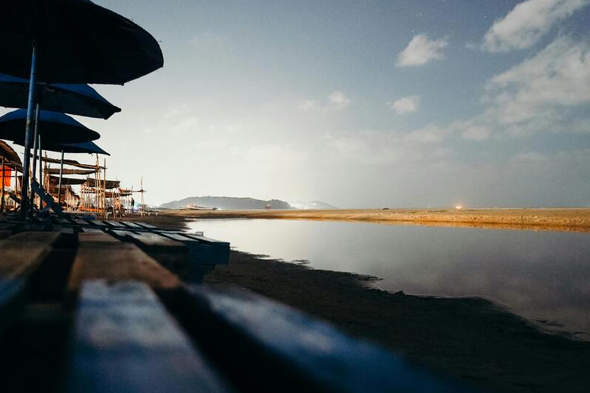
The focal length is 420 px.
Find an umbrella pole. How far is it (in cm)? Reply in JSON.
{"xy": [29, 134], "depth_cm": 359.0}
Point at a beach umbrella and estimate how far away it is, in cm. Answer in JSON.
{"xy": [25, 32], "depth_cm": 357.9}
